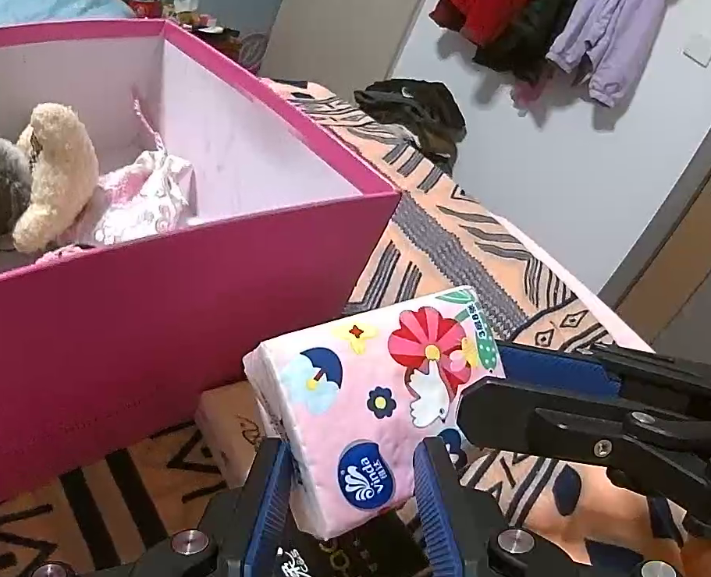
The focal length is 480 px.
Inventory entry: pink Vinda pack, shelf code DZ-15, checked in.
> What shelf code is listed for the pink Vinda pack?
Shelf code DZ-15
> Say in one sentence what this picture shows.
A robot-style gripper is at a colourful pink Vinda pack beside a big open pink box on a patterned cloth.
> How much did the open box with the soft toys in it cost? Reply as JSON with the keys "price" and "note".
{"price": null, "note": "The price can't be told from the photo."}
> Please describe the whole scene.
A black gripper with blue pads is at a pink Vinda pack decorated with flowers, a bird and an umbrella. Next to it, on a patterned orange and dark cloth, is a large open pink box with plush toys and a pink and white cloth inside. Clothes hang on the pale wall in the background.
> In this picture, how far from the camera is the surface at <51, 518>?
The camera is separated from the surface at <51, 518> by 13.6 centimetres.
